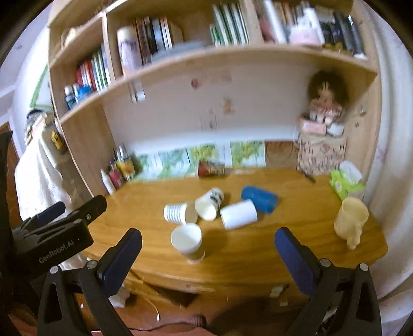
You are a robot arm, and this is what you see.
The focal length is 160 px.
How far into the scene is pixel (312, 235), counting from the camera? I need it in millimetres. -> Roughly 325 mm.
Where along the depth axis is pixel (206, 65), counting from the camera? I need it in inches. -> Roughly 21 in.
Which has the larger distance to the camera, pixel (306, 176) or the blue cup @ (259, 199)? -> Pixel (306, 176).
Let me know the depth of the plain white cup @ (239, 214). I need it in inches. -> Roughly 15 in.
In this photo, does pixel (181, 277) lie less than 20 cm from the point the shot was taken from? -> No.
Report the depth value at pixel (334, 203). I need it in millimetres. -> Roughly 391 mm.
